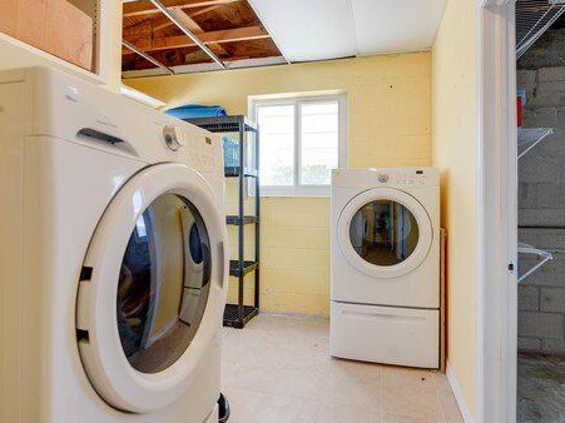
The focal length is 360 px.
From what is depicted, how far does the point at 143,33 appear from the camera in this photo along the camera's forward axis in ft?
9.02

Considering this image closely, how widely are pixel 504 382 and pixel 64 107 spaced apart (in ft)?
5.63

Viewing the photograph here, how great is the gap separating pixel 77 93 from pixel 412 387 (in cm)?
215

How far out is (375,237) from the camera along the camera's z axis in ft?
7.85

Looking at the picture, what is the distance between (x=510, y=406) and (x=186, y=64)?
3.25m

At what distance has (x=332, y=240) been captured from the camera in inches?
94.8

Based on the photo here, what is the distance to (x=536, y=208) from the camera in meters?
2.57

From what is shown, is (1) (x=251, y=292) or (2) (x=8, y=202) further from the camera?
(1) (x=251, y=292)

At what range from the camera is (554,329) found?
2.58 m

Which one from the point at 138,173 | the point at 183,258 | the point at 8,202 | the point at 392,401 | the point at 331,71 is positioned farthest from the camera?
the point at 331,71

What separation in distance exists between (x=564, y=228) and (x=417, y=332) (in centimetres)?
127

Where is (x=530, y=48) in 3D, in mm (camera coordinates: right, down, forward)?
(1706, -1128, 2597)

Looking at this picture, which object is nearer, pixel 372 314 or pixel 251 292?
pixel 372 314

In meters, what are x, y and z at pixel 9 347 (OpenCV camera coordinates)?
(-0.44, 0.22, 0.57)

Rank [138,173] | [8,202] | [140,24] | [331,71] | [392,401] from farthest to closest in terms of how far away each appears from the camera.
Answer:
[331,71], [140,24], [392,401], [138,173], [8,202]

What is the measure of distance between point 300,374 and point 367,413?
493 mm

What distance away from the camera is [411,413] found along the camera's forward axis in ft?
5.90

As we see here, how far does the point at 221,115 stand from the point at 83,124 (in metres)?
2.55

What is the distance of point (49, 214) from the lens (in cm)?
55

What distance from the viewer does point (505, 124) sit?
147 cm

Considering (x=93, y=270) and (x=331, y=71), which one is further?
(x=331, y=71)

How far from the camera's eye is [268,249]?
10.8 feet

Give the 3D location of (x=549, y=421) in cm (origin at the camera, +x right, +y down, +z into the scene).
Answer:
(127, 100, 180)
